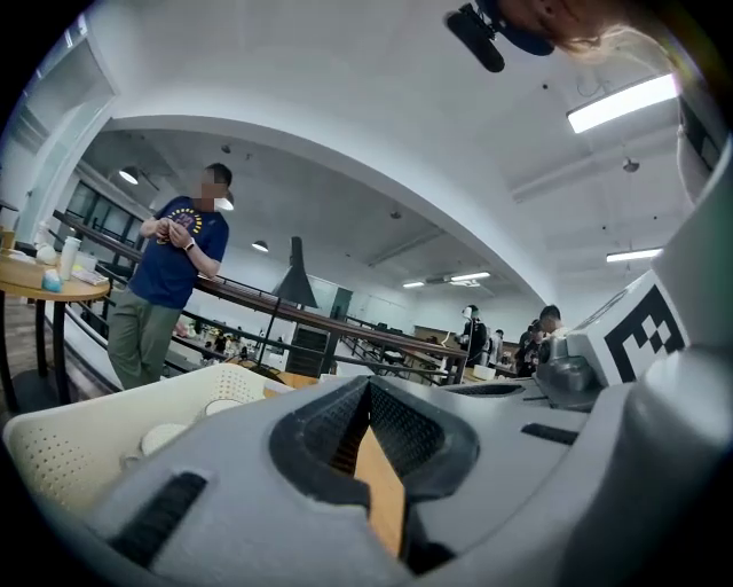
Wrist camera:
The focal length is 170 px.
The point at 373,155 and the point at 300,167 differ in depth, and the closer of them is the point at 373,155.
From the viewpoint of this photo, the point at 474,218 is 1.5 m away.
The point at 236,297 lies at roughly 0.8 m from the camera.
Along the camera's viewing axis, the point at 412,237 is 4.2 m out.
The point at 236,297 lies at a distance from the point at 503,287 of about 5.8 m.
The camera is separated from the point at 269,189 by 3.3 m.
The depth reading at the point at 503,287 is 4.2 m.
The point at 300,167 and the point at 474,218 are 3.0 m apart.
